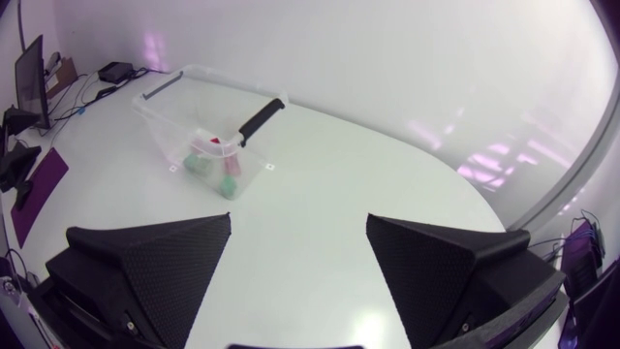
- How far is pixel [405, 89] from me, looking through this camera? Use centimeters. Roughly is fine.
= 53
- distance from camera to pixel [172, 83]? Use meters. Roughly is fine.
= 0.42
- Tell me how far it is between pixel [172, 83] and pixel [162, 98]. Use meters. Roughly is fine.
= 0.04
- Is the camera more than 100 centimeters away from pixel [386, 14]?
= Nope.
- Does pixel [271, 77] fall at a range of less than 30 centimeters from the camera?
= Nope.
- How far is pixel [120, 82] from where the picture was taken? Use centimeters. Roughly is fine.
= 71
